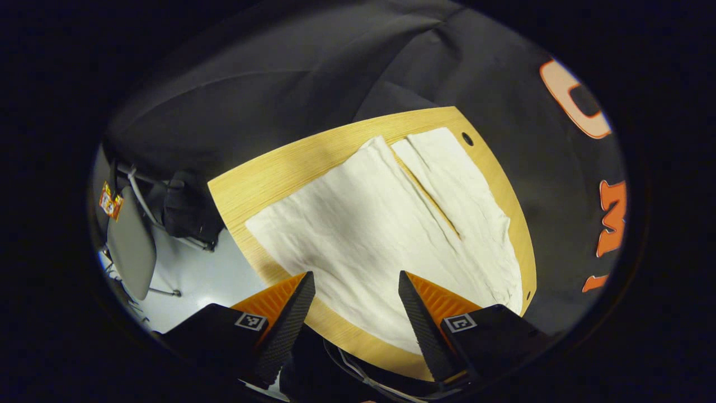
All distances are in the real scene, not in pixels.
how far the spot at pixel (285,176) from the spot at pixel (432,293)
Answer in a sentence.
Answer:
I'd say 22.3 cm.
how far apart the spot at pixel (296,112) and the spot at pixel (289,234)
Tell me briefly.
Answer:
About 54.2 cm apart.
How much distance separates the camera from the spot at pixel (228,166)? Answer in a sentence.
Answer:
It's about 65.7 cm away.
If I'm looking through this camera, how far away is the spot at pixel (296,112)? Tell me briefly.
Answer:
Roughly 53.0 cm from the viewpoint.
Distance of the spot at pixel (309,75) relative to the spot at pixel (281,229)? Tell me briefly.
Answer:
Around 49.4 cm, point to point.
The spot at pixel (432,293) further away than the spot at pixel (285,176)?
Answer:
No.
Please report the distance between the lens and the spot at pixel (281,229). Answer in a sentence.
Answer:
It's 19.8 cm away.
Which is more close to camera, the spot at pixel (309,75) or the spot at pixel (289,234)? Answer in a sentence.
Answer:
The spot at pixel (289,234) is closest.
